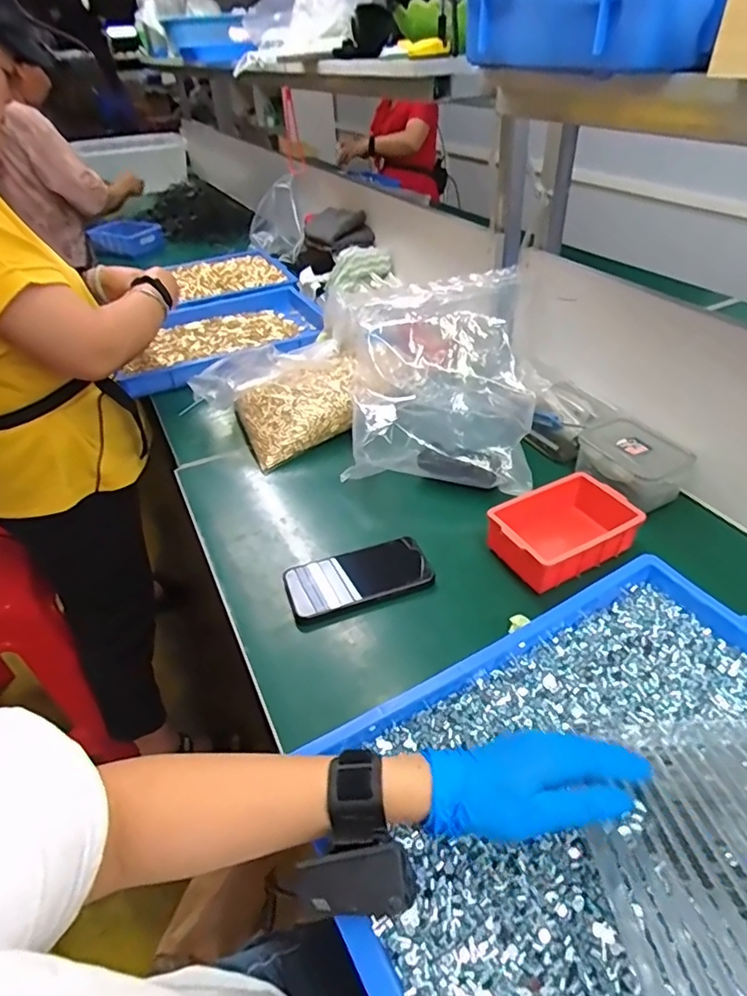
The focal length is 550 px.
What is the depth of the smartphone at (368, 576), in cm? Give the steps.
Edge pixels: (288, 601), (426, 558)
True span across the view ≈ 16.3 cm
Span in pixels = √((426 - 288)² + (601 - 558)²) = 145 px
Distance from the camera = focal length × true span / span in pixels = 550 × 16.3 / 145 = 61.8 cm
